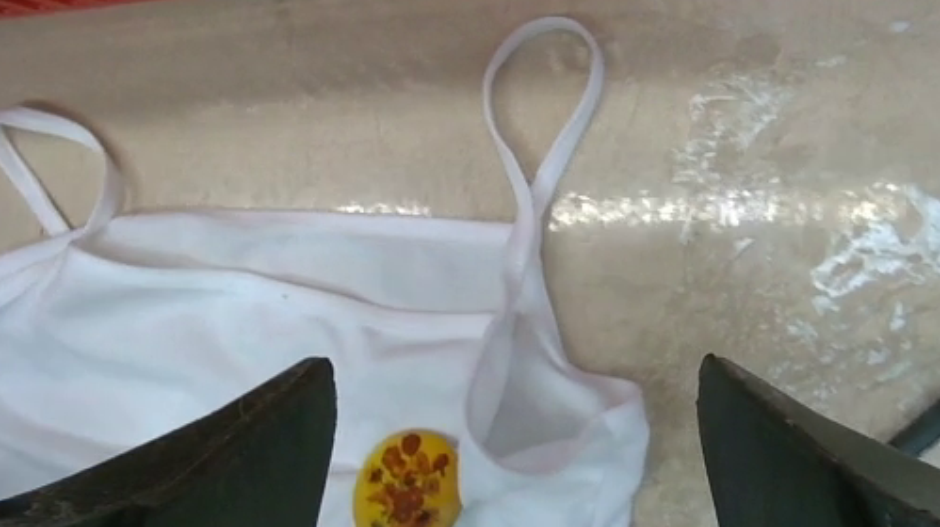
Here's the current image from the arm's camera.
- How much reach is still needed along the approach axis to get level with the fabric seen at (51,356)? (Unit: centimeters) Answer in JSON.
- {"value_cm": 8.1}
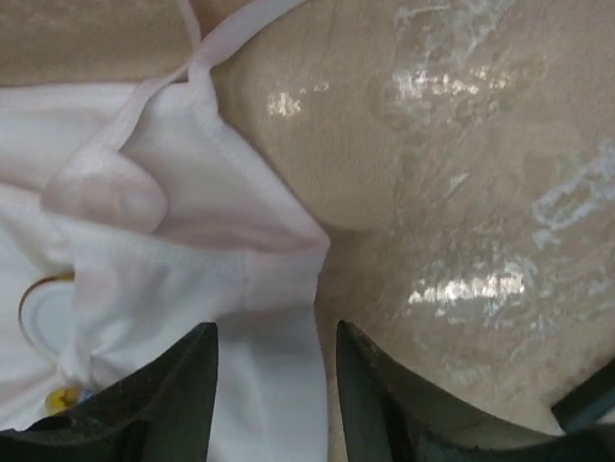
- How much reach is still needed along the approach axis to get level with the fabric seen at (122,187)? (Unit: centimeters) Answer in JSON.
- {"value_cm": 4.0}
